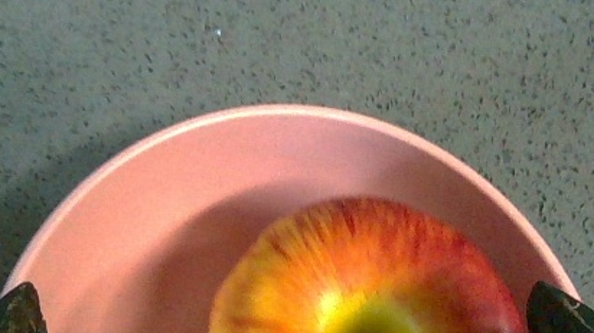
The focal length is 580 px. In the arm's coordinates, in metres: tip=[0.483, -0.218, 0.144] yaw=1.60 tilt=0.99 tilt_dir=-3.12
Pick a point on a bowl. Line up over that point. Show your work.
Bowl: pixel (130, 258)
Going straight down, the gripper lands at: (265, 306)
Offset right in the picture: about -0.032 m
Offset up in the picture: about 0.021 m
Picture right, in the arm's axes = (cos(yaw), sin(yaw)) = (cos(1.60), sin(1.60)) = (-0.029, 1.000)
Picture up, in the arm's axes = (-sin(yaw), cos(yaw)) = (-1.000, -0.029)
Move = offset right * picture right + offset up * picture up = -0.032 * (-0.029, 1.000) + 0.021 * (-1.000, -0.029) = (-0.020, -0.033) m
New position = tip + move = (0.483, -0.218) + (-0.020, -0.033) = (0.463, -0.251) m
Length of the move = sqrt((-0.020)^2 + (-0.033)^2) = 0.039 m
Lined up to begin with (within 0.02 m)? 0.039 >= 0.02, so no
